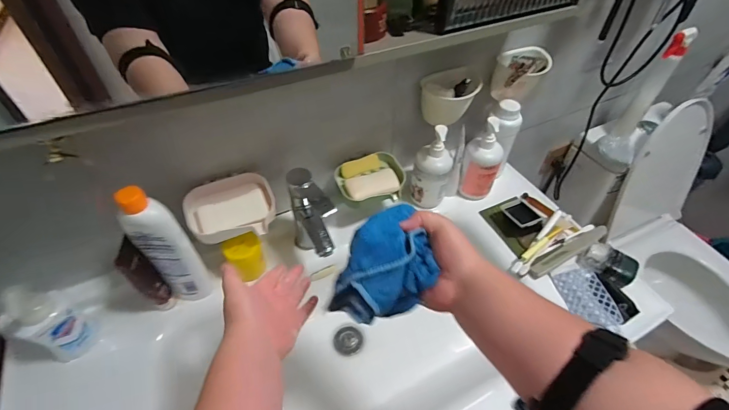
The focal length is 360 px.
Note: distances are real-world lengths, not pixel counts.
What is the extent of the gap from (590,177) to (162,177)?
1.106 m

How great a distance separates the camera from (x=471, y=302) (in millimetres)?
337

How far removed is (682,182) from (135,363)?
1.525 meters

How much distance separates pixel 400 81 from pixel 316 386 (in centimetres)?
58.5

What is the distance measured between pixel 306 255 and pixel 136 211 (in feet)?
1.035

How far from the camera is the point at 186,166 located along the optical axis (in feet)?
2.011

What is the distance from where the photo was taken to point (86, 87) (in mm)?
1472

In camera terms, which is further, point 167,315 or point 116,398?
point 167,315

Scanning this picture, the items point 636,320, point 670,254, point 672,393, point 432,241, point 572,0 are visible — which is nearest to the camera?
point 672,393

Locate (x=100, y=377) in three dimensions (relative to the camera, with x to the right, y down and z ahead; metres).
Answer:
(-0.415, 0.271, 0.579)

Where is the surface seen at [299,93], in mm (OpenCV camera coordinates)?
(-119, -204, 665)

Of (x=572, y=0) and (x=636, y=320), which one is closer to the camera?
(x=572, y=0)

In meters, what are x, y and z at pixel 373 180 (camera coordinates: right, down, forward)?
(0.017, -0.048, 0.697)

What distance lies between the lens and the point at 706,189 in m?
1.430

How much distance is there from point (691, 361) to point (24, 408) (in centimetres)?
164.9

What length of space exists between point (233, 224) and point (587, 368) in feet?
1.654

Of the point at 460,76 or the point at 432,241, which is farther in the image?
the point at 460,76

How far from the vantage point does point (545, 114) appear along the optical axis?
99.0 centimetres

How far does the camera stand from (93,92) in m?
1.435

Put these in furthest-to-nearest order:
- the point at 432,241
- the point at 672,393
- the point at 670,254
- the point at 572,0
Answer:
the point at 670,254, the point at 572,0, the point at 432,241, the point at 672,393

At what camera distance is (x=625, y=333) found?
0.586 m

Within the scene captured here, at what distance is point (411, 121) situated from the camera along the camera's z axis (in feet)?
2.348

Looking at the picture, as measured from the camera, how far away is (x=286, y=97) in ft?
2.176
